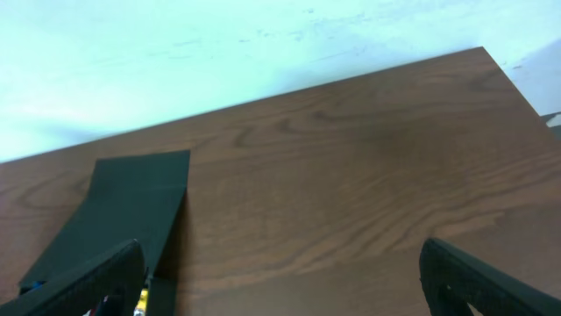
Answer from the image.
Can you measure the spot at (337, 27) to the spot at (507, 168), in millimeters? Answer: Roughly 380 millimeters
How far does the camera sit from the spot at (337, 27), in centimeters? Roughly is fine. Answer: Roughly 51 centimeters
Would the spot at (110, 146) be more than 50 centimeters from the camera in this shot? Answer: Yes
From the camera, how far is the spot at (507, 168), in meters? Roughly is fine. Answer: Roughly 0.48 meters
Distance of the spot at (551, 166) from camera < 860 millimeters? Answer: Yes
